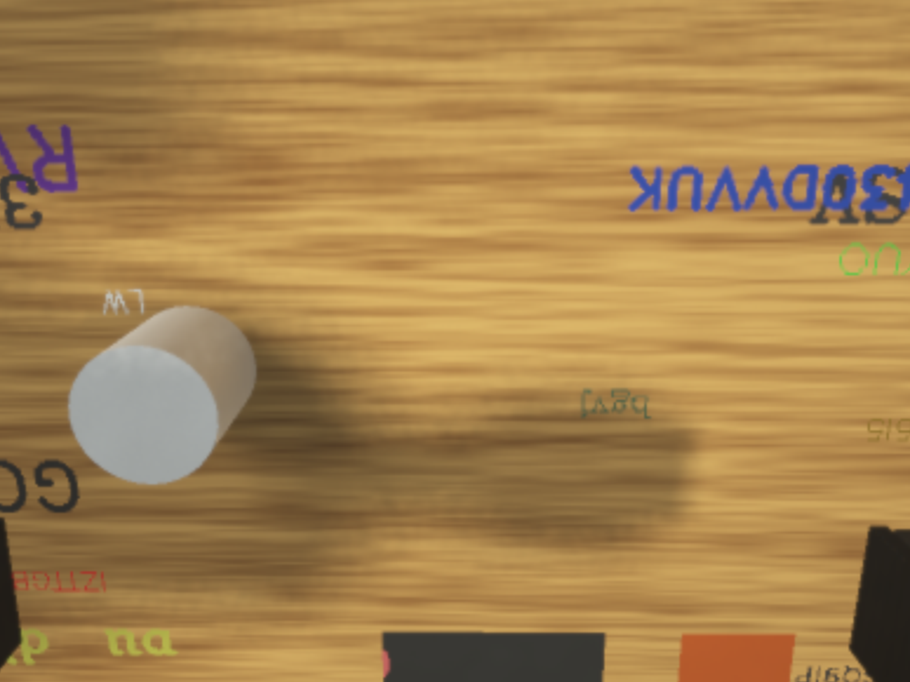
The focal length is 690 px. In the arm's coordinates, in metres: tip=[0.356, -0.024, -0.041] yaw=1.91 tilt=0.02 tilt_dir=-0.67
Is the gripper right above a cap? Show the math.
Cap: at (163, 396)
Going straight down, the gripper lands at: (441, 462)
Error right in the picture ≈ -0.035 m
Error up in the picture ≈ 0.019 m
Picture right, in the arm's axes = (cos(yaw), sin(yaw)) = (cos(1.91), sin(1.91)) = (-0.333, 0.943)
Picture up, in the arm's axes = (-sin(yaw), cos(yaw)) = (-0.943, -0.333)
Move = error right * picture right + error up * picture up = -0.035 * (-0.333, 0.943) + 0.019 * (-0.943, -0.333) = (-0.006, -0.039) m
Goal = tip + move = (0.356, -0.024) + (-0.006, -0.039) = (0.350, -0.063) m
Length of the move = sqrt((-0.006)^2 + (-0.039)^2) = 0.039 m
Lined up (within 0.02 m)? 0.039 >= 0.02, so no
